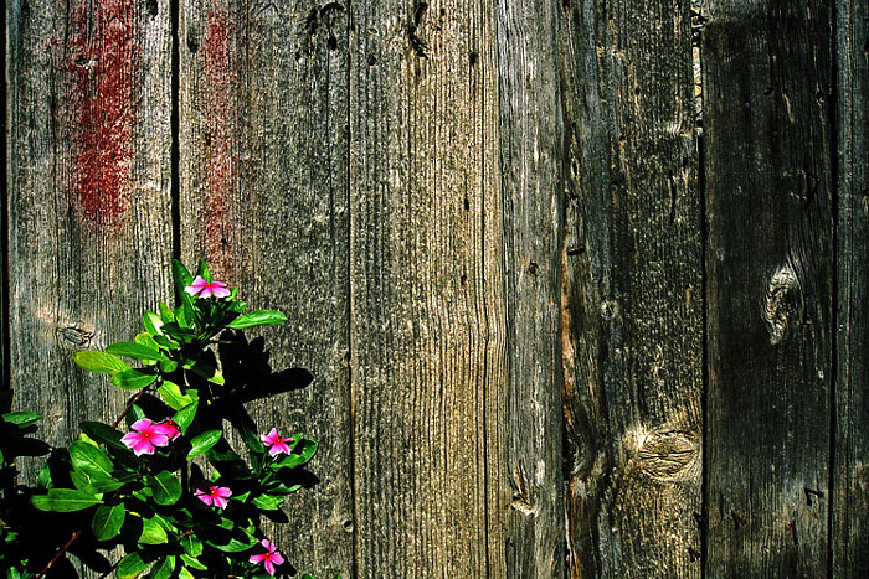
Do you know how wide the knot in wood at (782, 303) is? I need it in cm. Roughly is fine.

3 centimetres

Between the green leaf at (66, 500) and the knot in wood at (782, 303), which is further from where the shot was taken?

The knot in wood

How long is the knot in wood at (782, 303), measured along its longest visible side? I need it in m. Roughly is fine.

0.08 metres

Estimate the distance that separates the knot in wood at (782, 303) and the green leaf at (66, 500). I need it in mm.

648 millimetres

